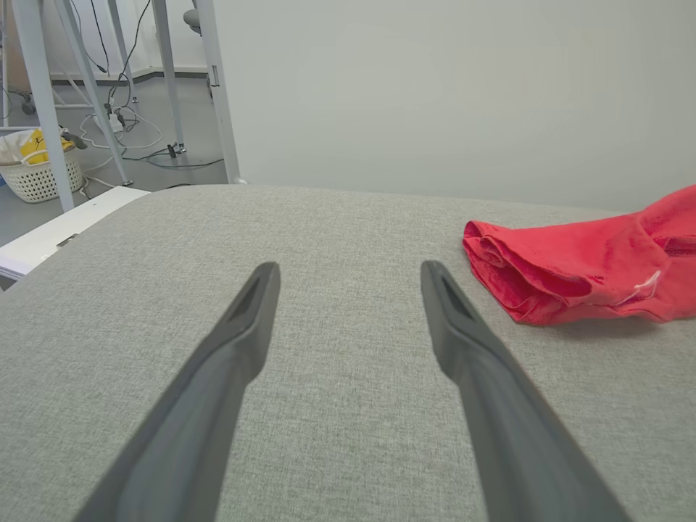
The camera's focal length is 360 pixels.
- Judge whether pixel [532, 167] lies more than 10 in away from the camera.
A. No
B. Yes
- B.
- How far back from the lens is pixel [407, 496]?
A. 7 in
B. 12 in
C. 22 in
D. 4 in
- A.
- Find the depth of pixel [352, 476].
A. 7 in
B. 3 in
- A.
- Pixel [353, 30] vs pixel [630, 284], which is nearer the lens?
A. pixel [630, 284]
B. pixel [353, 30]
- A.
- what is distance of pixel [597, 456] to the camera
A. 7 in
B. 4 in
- A.
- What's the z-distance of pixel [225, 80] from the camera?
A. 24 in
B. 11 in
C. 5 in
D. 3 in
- A.
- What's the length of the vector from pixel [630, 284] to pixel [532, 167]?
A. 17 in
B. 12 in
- A.
